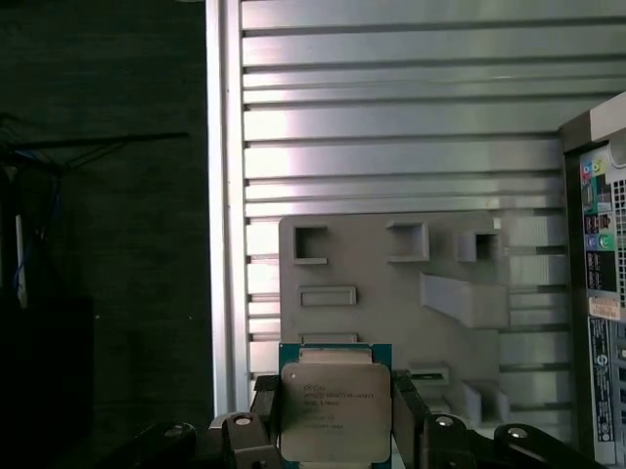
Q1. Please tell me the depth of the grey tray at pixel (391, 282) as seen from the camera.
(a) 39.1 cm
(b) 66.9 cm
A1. (a) 39.1 cm

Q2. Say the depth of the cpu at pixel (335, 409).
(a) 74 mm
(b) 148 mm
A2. (b) 148 mm

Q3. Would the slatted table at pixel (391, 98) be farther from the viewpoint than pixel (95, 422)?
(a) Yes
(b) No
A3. (b) No

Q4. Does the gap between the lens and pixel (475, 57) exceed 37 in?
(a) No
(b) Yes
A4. (a) No

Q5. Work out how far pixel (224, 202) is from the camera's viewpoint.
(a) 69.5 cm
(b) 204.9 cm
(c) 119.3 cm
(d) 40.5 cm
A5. (d) 40.5 cm

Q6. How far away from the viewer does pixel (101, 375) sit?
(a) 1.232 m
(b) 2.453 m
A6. (a) 1.232 m

